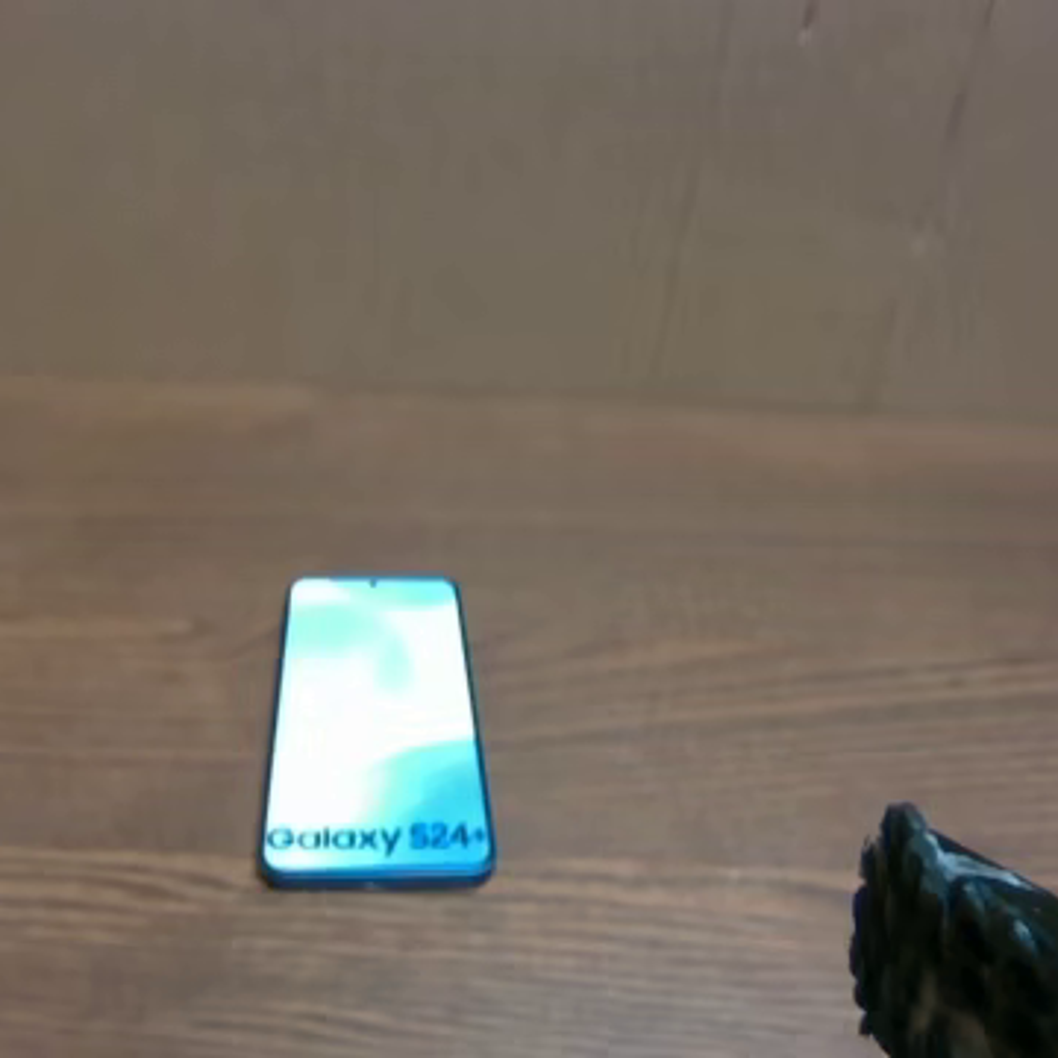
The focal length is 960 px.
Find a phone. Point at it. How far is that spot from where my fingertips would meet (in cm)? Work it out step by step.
Where the fingertips would meet: pixel (413, 868), depth: about 9.5 cm
Phone: pixel (377, 806), depth: about 31.4 cm
Forward = object depth - fingertip depth = 31.4 - 9.5 = 21.9 cm
Right of the fingertips: about -1.4 cm
Down from the fingertips: about 5.7 cm
Distance = sqrt(forward^2 + right^2 + down^2) = sqrt(21.9^2 + (-1.4)^2 + 5.7^2) = 22.7 cm
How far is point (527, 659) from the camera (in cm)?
39.4
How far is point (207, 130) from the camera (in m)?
0.545
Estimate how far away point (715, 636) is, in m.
0.412
